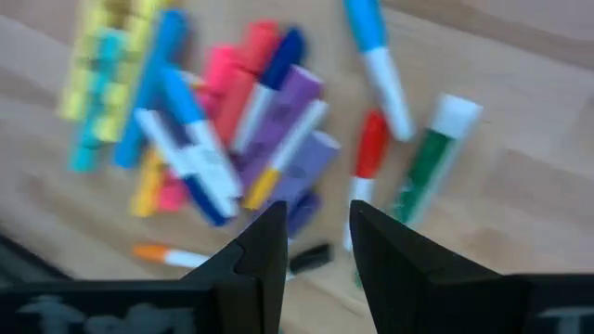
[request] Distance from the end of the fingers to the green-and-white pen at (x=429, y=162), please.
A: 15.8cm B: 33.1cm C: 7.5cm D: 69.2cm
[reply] C: 7.5cm
